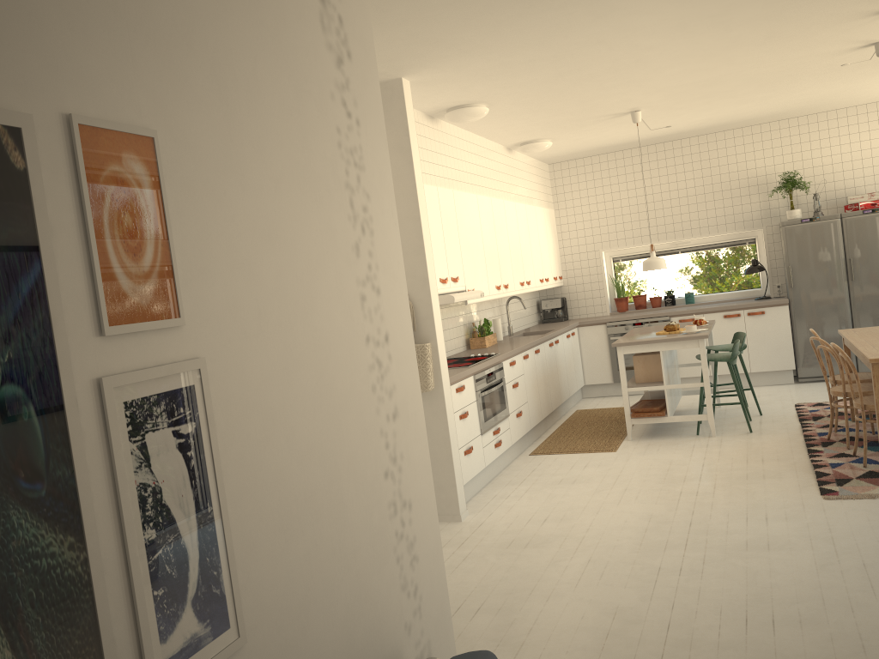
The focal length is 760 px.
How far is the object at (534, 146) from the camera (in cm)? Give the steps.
Opposite edges: (516, 149), (552, 143)
True size ≈ 37.8 cm
Size in the image = √((552 − 516)² + (149 − 143)²) = 36 px
Distance from the camera = focal length × true size ÷ size in the image = 760 × 37.8 ÷ 36 = 798.0 cm
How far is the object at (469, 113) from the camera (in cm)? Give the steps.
Opposite edges: (444, 117), (489, 109)
True size ≈ 35.6 cm
Size in the image = √((489 − 444)² + (117 − 109)²) = 46 px
Distance from the camera = focal length × true size ÷ size in the image = 760 × 35.6 ÷ 46 = 588.2 cm
